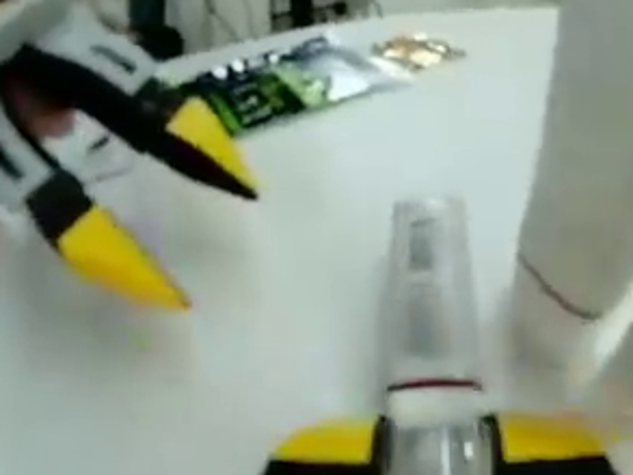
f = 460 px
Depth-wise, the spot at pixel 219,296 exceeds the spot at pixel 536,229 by 6 centimeters.
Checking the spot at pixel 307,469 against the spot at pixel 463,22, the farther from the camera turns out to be the spot at pixel 463,22.
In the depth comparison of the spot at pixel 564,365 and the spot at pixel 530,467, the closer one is the spot at pixel 530,467.
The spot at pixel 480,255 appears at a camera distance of 19 centimeters.
